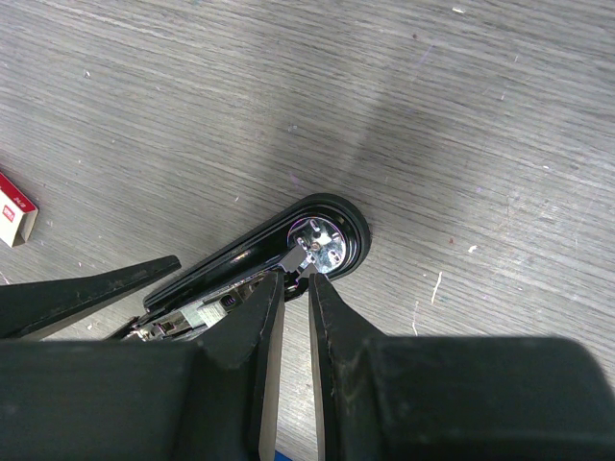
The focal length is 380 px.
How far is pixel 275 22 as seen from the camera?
0.502 feet

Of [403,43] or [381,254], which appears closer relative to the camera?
[403,43]

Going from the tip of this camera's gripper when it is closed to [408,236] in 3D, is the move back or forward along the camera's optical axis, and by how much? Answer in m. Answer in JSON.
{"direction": "forward", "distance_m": 0.019}

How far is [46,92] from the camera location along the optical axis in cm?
21.1

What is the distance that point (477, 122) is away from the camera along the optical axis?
141mm

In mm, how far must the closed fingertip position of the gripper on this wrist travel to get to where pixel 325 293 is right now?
35

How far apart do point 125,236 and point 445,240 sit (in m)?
0.186

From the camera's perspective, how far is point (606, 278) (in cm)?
14.6

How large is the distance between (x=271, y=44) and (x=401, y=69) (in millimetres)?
55

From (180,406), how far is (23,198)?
0.916 ft

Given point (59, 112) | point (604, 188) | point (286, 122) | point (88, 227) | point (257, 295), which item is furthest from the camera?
point (88, 227)

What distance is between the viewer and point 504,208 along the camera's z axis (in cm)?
15.0

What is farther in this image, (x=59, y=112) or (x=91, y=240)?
(x=91, y=240)

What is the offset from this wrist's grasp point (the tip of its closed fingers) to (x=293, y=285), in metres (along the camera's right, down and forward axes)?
(-0.002, 0.004, 0.013)

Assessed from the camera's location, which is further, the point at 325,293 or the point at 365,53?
the point at 365,53

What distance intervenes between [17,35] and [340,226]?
203mm

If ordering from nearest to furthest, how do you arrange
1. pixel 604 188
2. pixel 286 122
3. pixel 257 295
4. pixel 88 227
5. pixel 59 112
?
pixel 257 295 < pixel 604 188 < pixel 286 122 < pixel 59 112 < pixel 88 227

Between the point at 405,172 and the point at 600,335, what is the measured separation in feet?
0.347

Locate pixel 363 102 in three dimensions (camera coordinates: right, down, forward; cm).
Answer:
(2.5, -5.4, 15.3)

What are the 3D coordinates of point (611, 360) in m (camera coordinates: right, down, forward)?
(0.130, 0.053, 0.158)

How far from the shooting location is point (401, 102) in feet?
0.485

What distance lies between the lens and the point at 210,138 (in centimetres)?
18.5

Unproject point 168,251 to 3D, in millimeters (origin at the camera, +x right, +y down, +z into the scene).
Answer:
(-80, 10, 225)

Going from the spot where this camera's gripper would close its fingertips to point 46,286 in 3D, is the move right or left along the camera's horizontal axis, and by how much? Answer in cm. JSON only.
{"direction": "left", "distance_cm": 7.9}

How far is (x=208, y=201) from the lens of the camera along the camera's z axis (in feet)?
0.658

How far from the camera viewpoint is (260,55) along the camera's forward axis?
0.160 m

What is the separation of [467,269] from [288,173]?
91 mm
